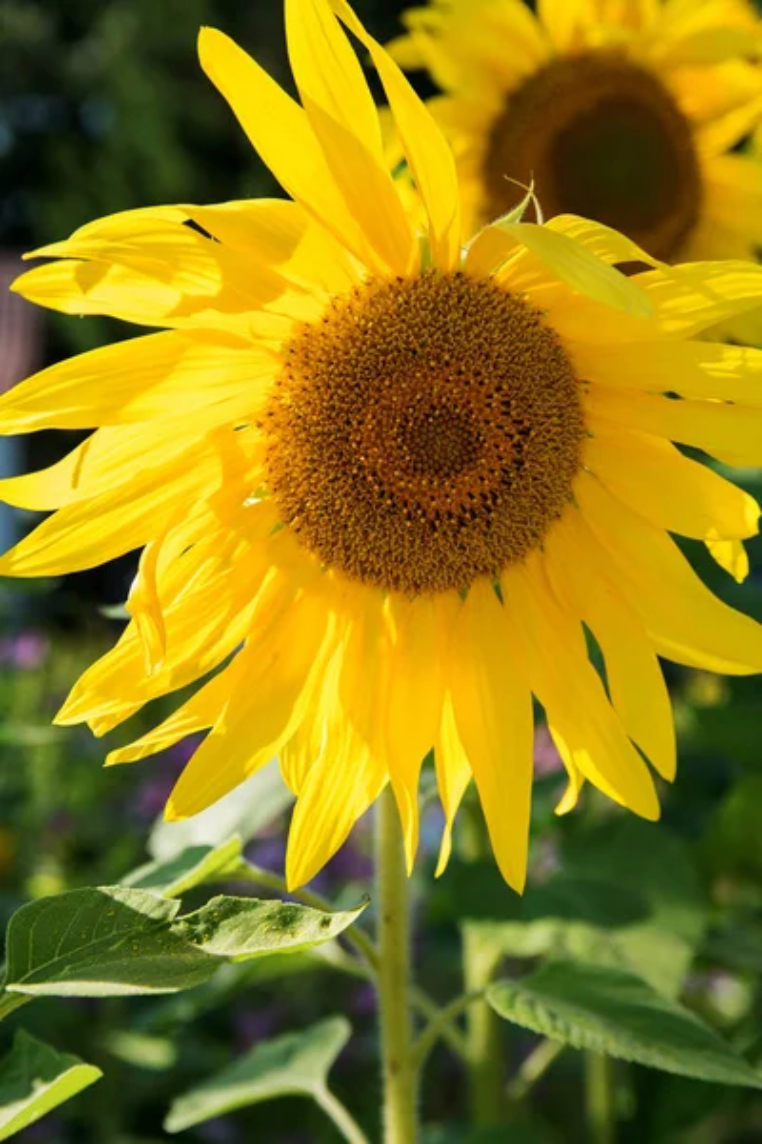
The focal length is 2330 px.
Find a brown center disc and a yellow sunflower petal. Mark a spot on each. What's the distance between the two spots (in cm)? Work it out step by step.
Brown center disc: at (423, 431), depth ≈ 75.4 cm
Yellow sunflower petal: at (494, 725), depth ≈ 75.6 cm
Offset in the image plane ≈ 9.8 cm
Depth offset = 75.6 − 75.4 = 0.2 cm
Distance = √(offset in the image plane² + depth offset²) = √(9.8² + 0.2²) = 9.8 cm
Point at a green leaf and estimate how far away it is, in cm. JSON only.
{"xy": [261, 927], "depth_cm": 63.9}
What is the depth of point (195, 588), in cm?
76.4
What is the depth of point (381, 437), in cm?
75.7
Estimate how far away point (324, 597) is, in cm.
78.7
